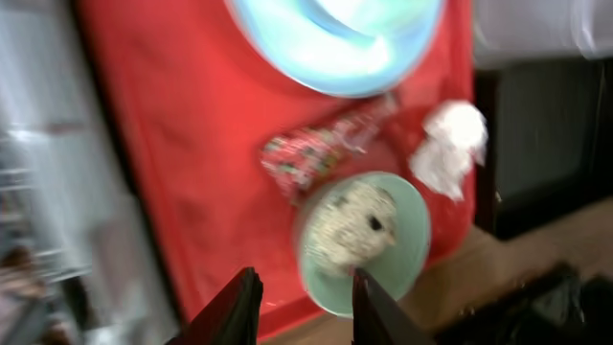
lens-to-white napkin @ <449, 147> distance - 280 millimeters
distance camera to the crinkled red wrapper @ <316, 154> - 256 millimeters
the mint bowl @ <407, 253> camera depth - 283 millimeters
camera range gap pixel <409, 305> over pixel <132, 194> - 140 millimeters
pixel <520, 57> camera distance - 282 millimeters
